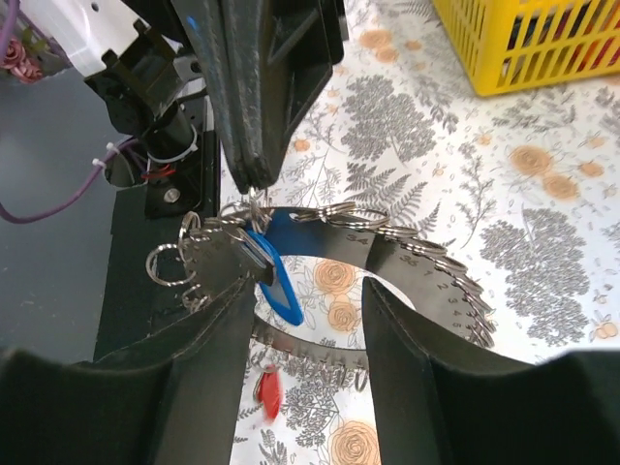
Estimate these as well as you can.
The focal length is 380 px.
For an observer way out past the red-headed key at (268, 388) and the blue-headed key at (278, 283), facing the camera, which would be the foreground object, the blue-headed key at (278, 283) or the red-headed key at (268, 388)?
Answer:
the red-headed key
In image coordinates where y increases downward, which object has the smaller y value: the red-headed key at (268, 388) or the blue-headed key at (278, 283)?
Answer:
the blue-headed key
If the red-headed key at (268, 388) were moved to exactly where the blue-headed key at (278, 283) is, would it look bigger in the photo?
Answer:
yes
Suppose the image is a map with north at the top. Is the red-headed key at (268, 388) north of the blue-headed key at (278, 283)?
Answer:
no
